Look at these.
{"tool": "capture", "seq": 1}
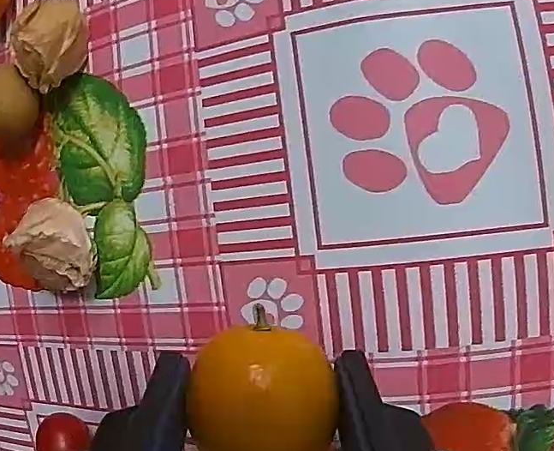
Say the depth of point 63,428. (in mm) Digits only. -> 173
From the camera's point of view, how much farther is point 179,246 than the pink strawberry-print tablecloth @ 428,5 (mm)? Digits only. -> 31
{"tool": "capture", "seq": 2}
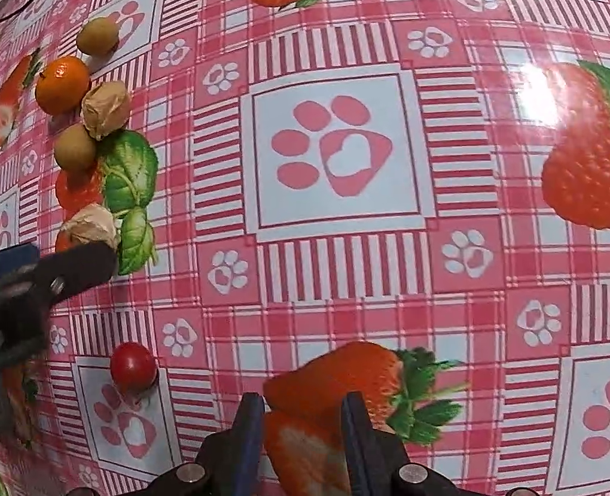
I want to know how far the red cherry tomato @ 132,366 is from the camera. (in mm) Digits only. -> 152
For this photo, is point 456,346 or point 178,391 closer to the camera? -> point 456,346
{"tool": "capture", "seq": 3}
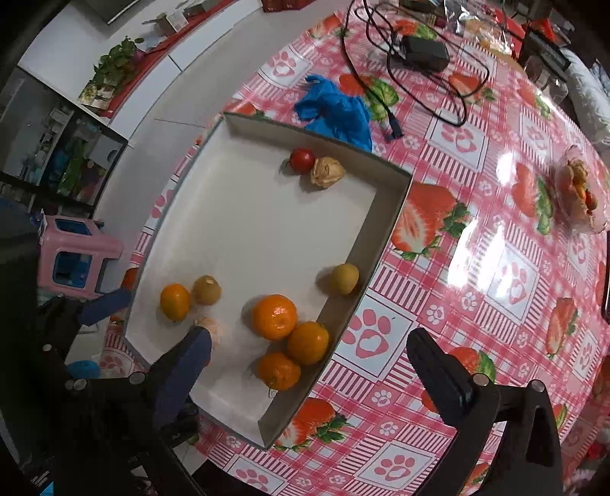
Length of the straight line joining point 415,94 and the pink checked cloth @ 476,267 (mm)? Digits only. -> 226
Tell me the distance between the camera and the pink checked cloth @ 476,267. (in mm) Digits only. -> 193
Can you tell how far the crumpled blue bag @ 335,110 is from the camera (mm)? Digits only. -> 210
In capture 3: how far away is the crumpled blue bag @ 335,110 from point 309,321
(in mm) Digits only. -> 212
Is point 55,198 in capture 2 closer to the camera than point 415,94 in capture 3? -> Yes
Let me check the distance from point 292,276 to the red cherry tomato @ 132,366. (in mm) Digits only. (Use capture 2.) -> 87
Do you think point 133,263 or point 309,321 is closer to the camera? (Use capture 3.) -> point 309,321
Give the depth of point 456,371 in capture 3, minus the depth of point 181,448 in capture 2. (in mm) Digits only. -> -91
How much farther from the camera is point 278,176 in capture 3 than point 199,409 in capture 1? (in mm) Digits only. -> 123
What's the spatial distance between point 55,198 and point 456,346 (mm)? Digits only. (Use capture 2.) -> 236
